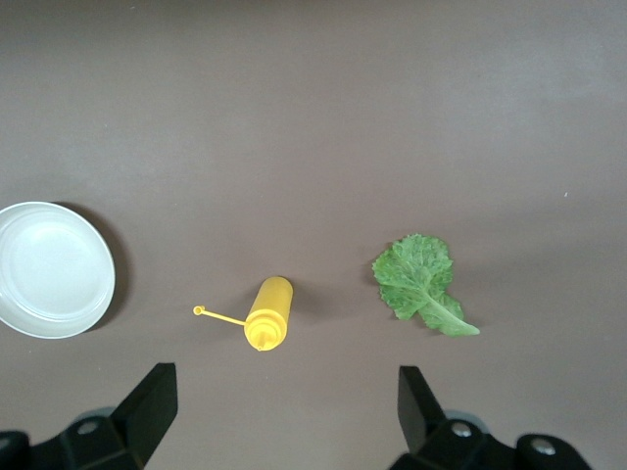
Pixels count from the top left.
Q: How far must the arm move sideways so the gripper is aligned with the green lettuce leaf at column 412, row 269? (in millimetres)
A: About 149mm right, I think.
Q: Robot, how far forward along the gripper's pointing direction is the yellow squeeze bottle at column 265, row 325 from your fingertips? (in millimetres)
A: 235mm ahead.
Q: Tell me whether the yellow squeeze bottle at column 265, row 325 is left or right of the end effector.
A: Left, that's it.
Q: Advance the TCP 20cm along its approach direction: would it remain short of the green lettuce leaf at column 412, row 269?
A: yes
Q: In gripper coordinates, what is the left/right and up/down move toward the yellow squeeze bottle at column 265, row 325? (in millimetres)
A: Move the gripper 41mm left and 63mm down.
